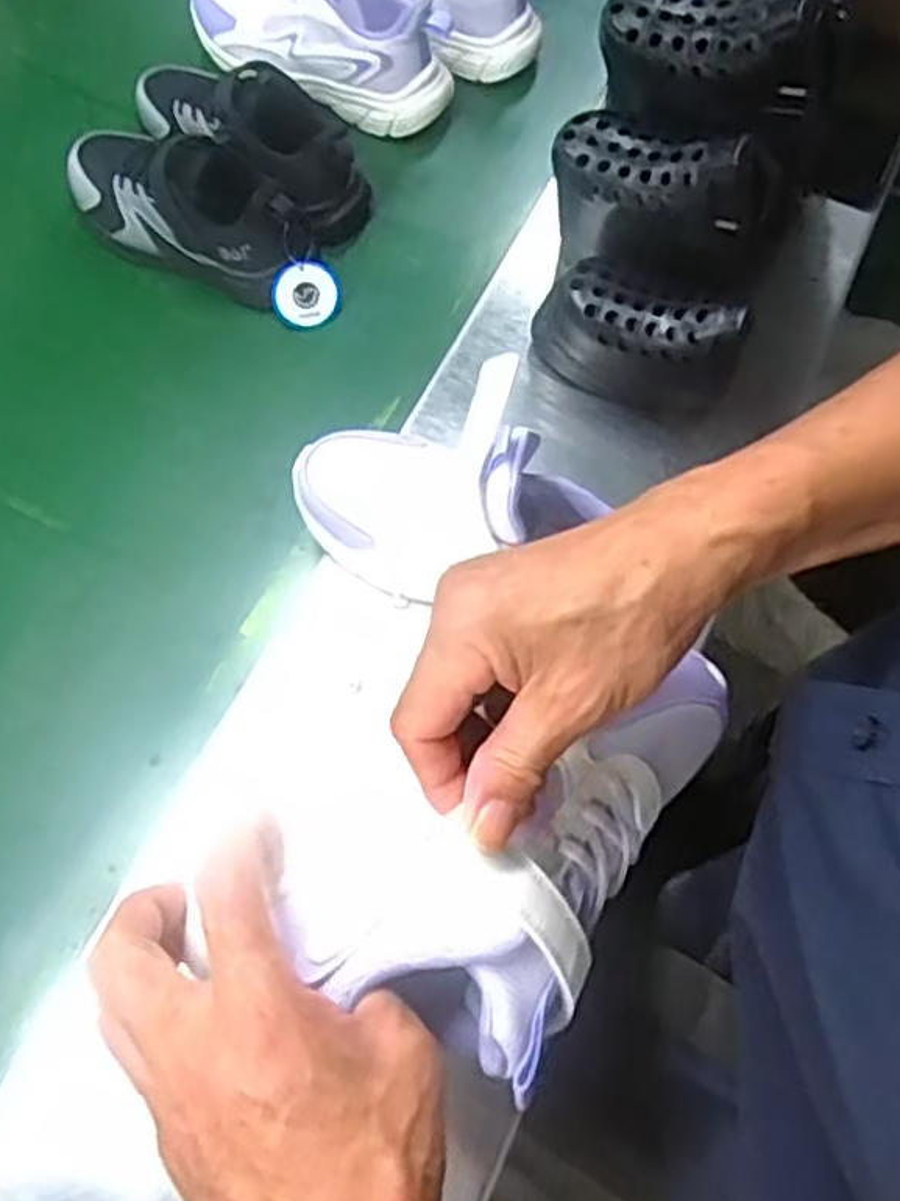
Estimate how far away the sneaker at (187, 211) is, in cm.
72.2
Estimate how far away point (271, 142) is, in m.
0.71
